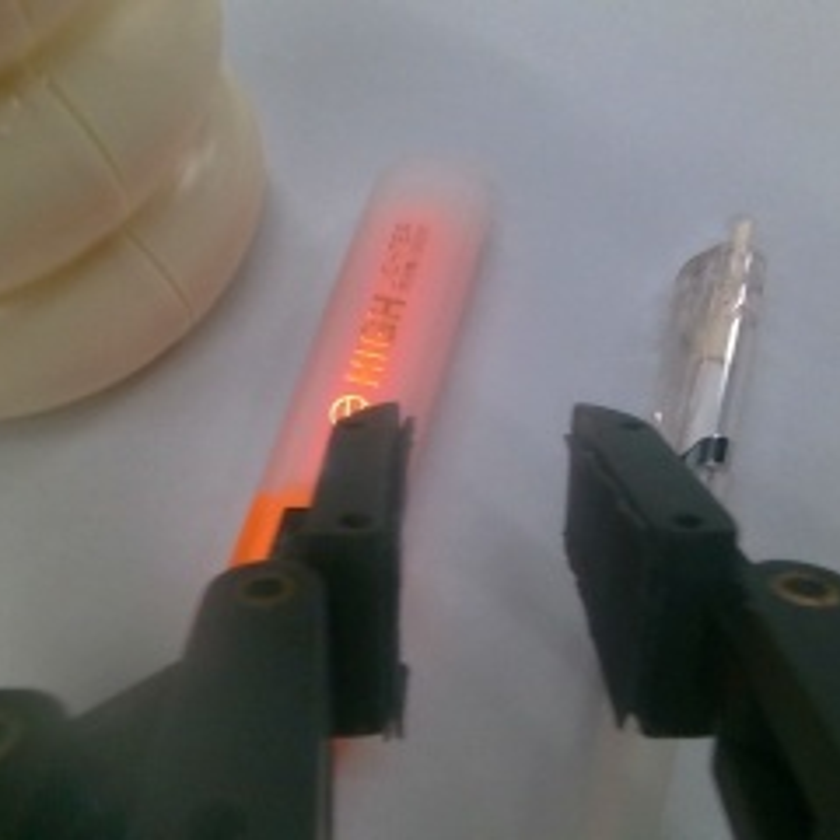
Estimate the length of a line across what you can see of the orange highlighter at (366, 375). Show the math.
Real size ≈ 2.6 cm
Edge pixels: (308, 353), (435, 402)
Size in pixels = √((435 − 308)² + (402 − 353)²) = 136 px
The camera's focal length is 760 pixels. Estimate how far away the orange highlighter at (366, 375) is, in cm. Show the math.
Depth = focal length × real size / size in pixels = 760 × 2.6 / 136 = 14.5 cm
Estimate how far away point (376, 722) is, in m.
0.08
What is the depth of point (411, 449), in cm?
13.9
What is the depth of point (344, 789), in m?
0.12
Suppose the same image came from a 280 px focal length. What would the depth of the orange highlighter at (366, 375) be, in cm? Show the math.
Depth = focal length × real size / size in pixels = 280 × 2.6 / 136 = 5.4 cm
